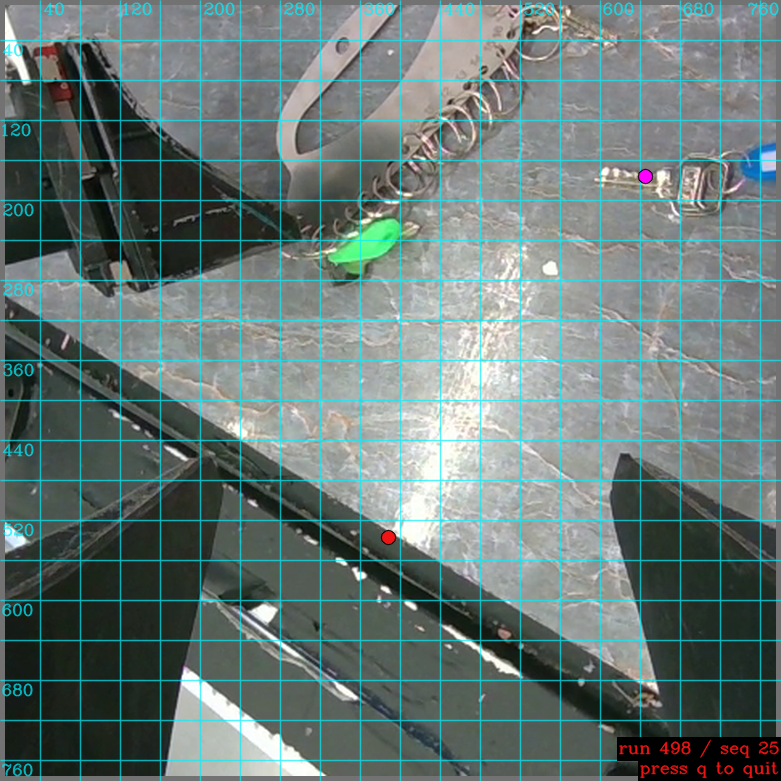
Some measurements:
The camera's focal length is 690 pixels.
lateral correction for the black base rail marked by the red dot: Left.
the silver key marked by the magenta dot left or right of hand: Right.
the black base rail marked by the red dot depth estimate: 353 millimetres.
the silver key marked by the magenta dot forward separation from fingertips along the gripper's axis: 173 millimetres.
